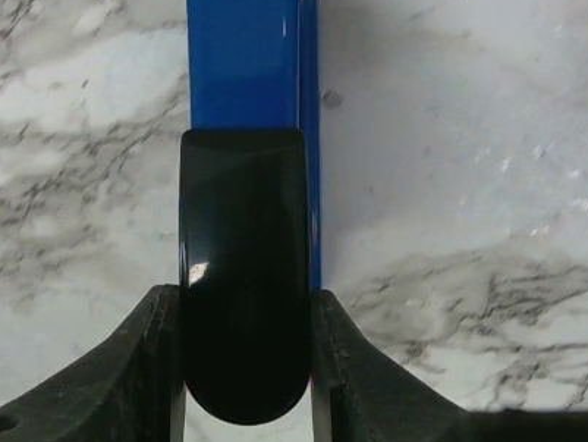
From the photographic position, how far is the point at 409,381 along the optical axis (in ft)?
0.300

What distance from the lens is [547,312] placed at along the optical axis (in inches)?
7.78

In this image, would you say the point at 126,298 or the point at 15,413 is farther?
the point at 126,298

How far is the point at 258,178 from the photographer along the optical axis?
0.419 ft

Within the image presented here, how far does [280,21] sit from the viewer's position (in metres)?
0.133

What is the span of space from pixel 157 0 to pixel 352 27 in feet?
0.186

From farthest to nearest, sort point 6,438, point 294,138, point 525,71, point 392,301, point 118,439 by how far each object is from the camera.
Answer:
point 392,301, point 525,71, point 294,138, point 118,439, point 6,438

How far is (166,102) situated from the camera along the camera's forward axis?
19.3 cm

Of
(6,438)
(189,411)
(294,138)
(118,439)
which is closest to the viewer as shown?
(6,438)

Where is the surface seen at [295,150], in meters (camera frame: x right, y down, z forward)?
(0.000, -0.014, 0.128)

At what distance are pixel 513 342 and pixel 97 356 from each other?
0.476 ft

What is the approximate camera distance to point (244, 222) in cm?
12.9

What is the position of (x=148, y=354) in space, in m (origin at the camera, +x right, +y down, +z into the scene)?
(-0.024, 0.022, 0.106)

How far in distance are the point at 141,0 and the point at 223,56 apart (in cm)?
6.3

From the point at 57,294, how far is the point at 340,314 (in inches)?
5.40

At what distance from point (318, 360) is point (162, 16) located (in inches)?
4.44

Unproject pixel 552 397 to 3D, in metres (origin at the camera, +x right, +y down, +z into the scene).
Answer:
(0.083, 0.057, 0.208)

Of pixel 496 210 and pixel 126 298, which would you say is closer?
pixel 496 210

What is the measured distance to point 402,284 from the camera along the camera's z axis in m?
0.202

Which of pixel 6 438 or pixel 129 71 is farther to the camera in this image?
pixel 129 71

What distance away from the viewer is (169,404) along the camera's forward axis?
12.5 centimetres

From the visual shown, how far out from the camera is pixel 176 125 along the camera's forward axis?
0.195 m

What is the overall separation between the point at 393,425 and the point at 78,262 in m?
0.171
